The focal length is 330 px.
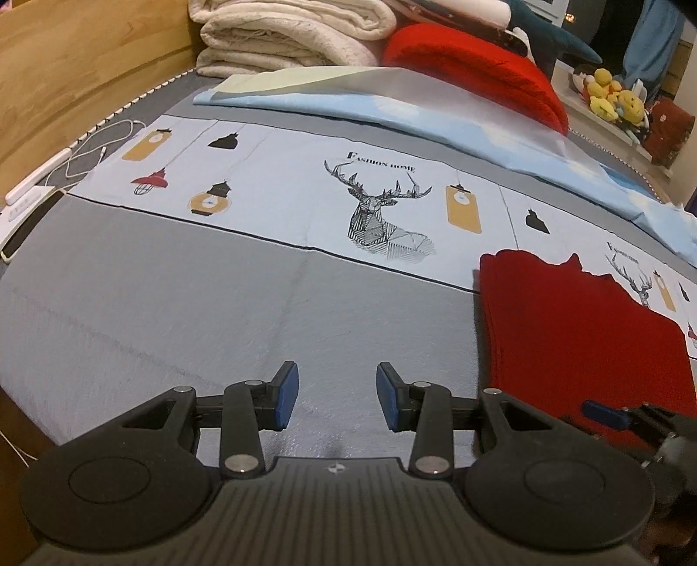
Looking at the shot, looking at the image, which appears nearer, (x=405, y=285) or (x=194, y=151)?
(x=405, y=285)

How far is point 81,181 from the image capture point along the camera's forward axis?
1.393 ft

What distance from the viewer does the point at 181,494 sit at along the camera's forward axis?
4.7cm

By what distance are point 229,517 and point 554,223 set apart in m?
0.691

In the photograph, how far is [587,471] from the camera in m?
0.047

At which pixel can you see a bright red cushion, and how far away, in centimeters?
(474, 65), 60.5 centimeters

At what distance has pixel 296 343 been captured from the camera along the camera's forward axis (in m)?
0.322

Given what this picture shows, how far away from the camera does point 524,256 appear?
0.418 m

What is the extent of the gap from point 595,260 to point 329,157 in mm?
553

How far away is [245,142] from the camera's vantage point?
1.776 feet

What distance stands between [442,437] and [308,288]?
302 millimetres

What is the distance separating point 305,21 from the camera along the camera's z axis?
603mm

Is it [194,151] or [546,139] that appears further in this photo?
[546,139]

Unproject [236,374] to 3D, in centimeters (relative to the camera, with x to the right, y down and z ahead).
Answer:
(-10.0, 7.9, 29.2)

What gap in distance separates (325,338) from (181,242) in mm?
223

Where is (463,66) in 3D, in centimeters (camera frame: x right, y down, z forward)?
(30.2, -55.4, 61.6)

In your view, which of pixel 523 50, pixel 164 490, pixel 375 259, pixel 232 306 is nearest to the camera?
pixel 164 490

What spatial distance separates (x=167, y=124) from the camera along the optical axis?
0.564 metres

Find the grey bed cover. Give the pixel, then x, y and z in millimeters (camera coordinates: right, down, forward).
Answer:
(196, 283), at (-165, -8, 345)
